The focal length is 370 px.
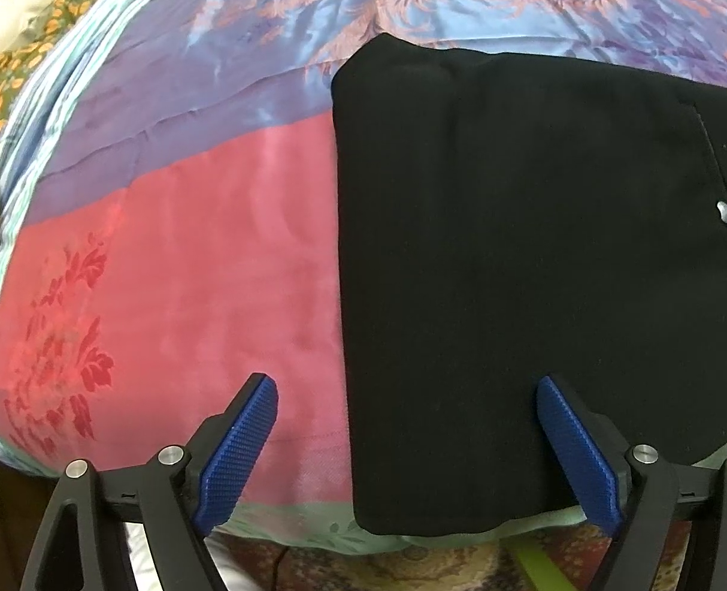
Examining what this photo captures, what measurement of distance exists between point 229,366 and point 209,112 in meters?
0.232

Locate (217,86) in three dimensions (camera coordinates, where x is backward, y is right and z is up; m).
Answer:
(-0.294, -0.146, 0.196)

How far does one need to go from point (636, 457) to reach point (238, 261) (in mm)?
205

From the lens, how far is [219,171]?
0.243 metres

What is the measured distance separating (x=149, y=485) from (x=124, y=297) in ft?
0.641

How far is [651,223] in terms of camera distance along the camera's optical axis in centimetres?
13.1

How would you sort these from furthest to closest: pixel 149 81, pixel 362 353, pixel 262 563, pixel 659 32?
pixel 262 563, pixel 149 81, pixel 659 32, pixel 362 353

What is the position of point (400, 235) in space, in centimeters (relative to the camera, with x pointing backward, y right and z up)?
(-16.4, 1.6, 2.7)

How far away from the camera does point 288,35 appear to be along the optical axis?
0.307 m

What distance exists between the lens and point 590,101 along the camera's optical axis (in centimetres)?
14.6

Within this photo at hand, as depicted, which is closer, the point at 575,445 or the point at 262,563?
the point at 575,445

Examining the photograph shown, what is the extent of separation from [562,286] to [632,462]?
9.2 cm

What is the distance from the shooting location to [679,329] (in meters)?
0.117

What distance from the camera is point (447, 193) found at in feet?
0.533

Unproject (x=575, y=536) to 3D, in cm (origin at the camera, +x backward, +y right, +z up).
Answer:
(-45.5, 34.4, -42.1)

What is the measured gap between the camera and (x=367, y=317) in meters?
0.157

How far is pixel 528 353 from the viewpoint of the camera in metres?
0.132

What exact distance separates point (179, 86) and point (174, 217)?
0.620ft

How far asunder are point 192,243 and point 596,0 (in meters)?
0.484

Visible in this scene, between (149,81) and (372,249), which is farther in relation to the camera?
(149,81)

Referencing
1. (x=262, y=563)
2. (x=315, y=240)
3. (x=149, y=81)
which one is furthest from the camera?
(x=262, y=563)

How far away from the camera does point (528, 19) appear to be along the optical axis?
10.08 inches

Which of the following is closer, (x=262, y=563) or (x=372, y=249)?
(x=372, y=249)
